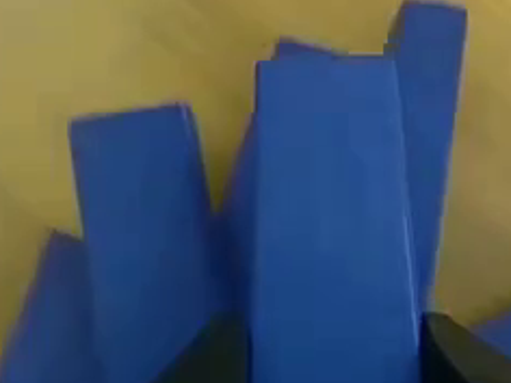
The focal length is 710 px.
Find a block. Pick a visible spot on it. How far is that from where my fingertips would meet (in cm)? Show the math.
Where the fingertips would meet: at (362, 346), depth ≈ 10.9 cm
Block: at (156, 275), depth ≈ 13.1 cm
Forward = object depth - fingertip depth = 13.1 - 10.9 = 2.2 cm
Right of the fingertips ≈ -3.6 cm
Down from the fingertips ≈ -0.9 cm
Distance = sqrt(forward^2 + right^2 + down^2) = sqrt(2.2^2 + (-3.6)^2 + (-0.9)^2) = 4.3 cm
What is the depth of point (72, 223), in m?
0.17
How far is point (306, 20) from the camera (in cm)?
18.1
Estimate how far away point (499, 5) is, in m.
0.18
